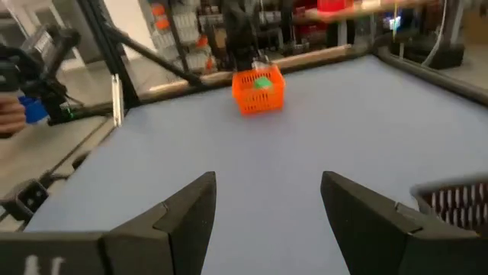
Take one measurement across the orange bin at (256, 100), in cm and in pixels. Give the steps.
Actual span ~ 10.7 cm
Edge pixels: (232, 94), (284, 85)
Span in the image = sqrt((284 - 232)**2 + (94 - 85)**2) = 53 px
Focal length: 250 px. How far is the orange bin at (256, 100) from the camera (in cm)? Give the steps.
Depth = focal length * actual span / span in the image = 250 * 10.7 / 53 = 50.5 cm
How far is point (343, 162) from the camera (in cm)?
34.6
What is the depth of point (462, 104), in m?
0.406
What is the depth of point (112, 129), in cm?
63.0
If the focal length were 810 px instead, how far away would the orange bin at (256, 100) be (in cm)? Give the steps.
Depth = focal length * actual span / span in the image = 810 * 10.7 / 53 = 163.5 cm
